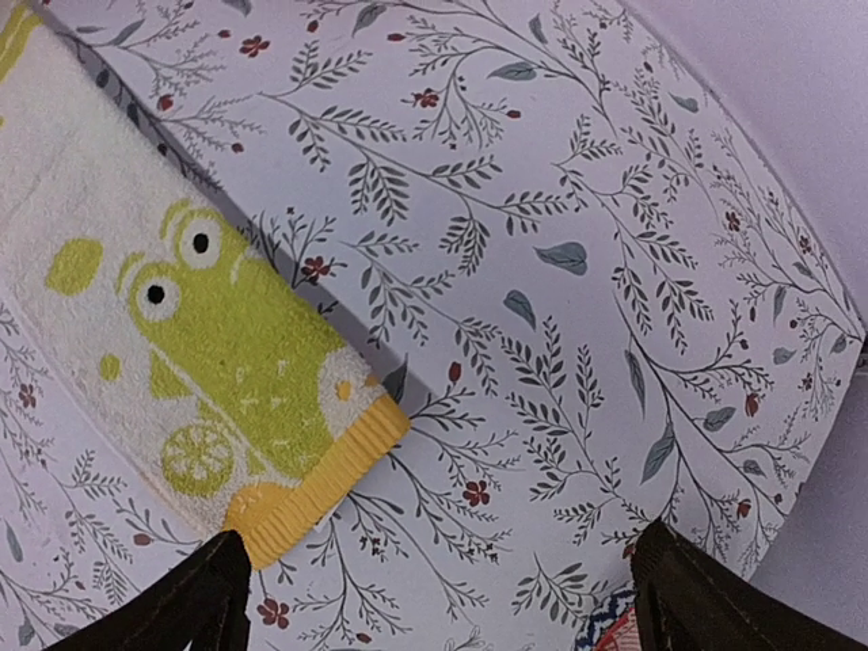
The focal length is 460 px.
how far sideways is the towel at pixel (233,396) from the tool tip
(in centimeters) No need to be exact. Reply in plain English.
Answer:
Lining my fingers up with the towel at pixel (233,396) takes a sideways move of 9 centimeters to the left.
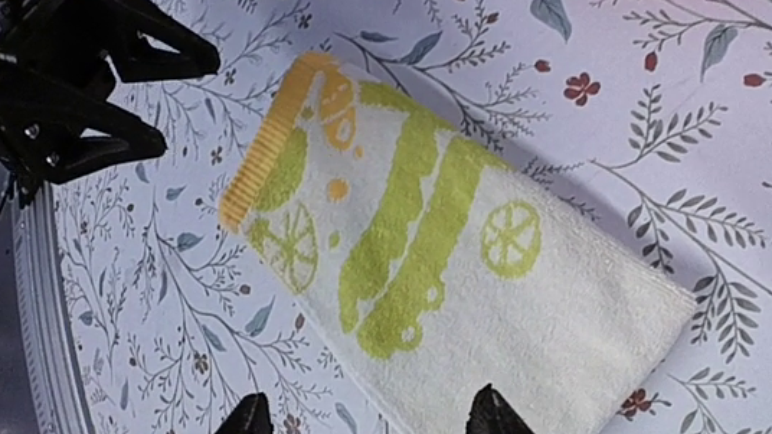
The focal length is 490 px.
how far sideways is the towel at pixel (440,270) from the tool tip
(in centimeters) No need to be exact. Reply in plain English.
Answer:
Lining my fingers up with the towel at pixel (440,270) takes a sideways move of 3 centimeters to the right.
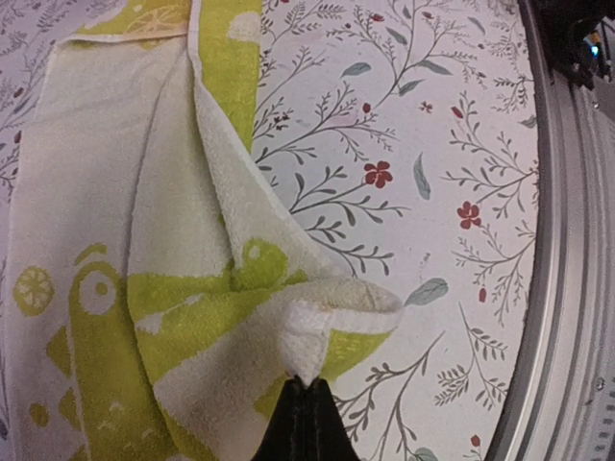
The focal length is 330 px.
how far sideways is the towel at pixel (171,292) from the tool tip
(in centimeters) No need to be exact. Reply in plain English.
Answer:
Lining my fingers up with the towel at pixel (171,292) takes a sideways move of 7 centimeters to the left.
